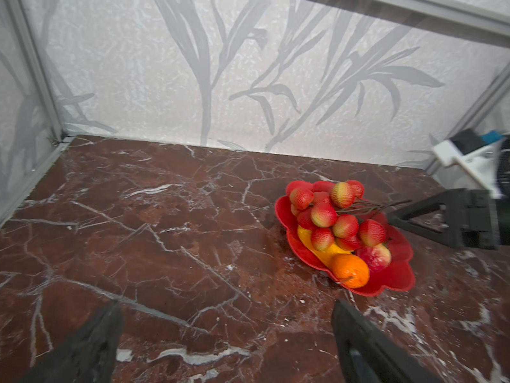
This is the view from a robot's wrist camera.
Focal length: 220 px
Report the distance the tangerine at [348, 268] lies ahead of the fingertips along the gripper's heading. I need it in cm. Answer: Approximately 18.8 cm.
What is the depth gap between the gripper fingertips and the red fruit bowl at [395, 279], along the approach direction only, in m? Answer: Approximately 0.192 m.
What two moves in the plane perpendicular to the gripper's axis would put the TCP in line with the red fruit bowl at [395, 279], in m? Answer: 0.282 m right, then 0.196 m down.
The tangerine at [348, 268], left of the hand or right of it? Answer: Right.
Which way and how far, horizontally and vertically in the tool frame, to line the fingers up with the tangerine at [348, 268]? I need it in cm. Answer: 19.5 cm right, then 16.8 cm down.
